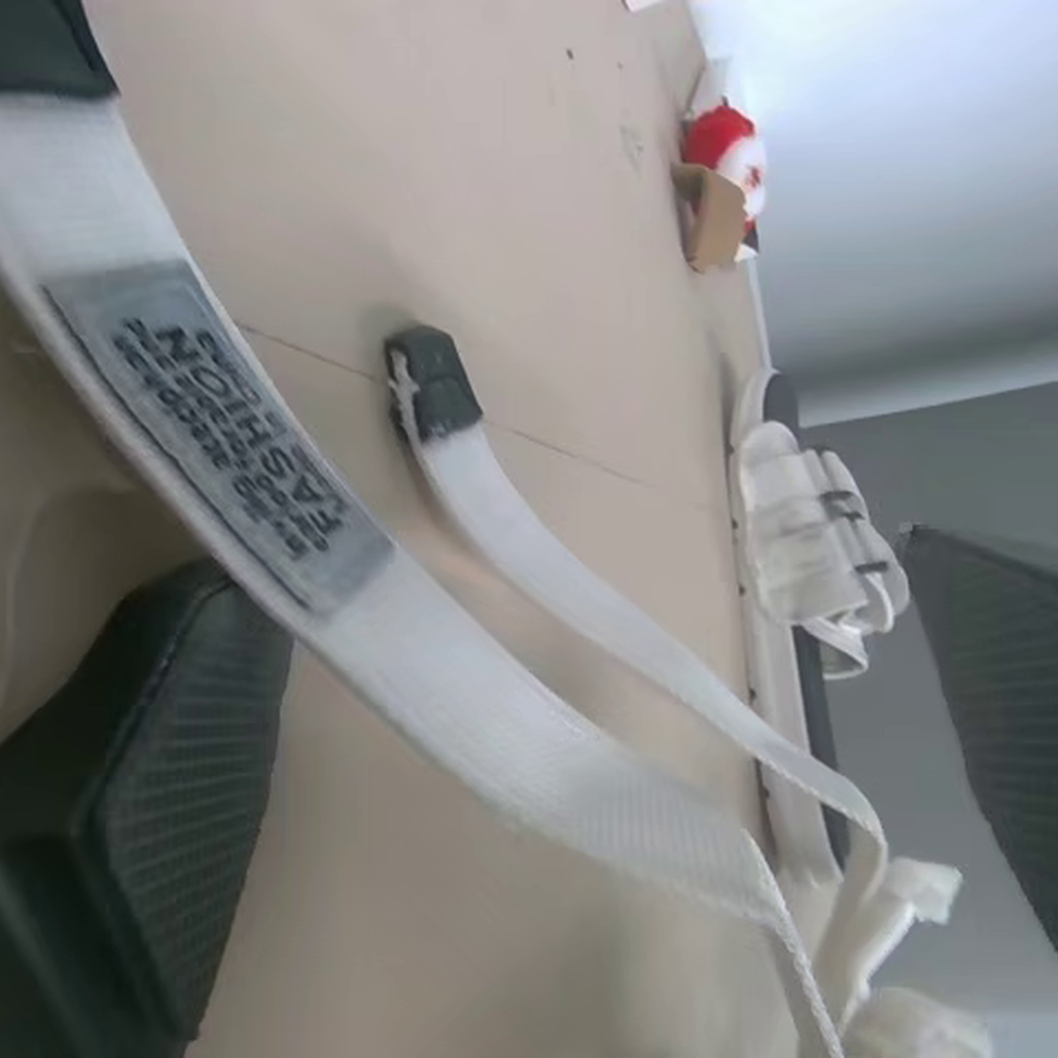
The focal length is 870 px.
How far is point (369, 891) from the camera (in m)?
0.100
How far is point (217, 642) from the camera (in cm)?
7.3
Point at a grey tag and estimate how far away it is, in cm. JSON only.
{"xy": [148, 331], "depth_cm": 7.6}
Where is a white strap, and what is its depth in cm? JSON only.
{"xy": [47, 175], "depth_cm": 7.5}
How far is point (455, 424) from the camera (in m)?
0.137
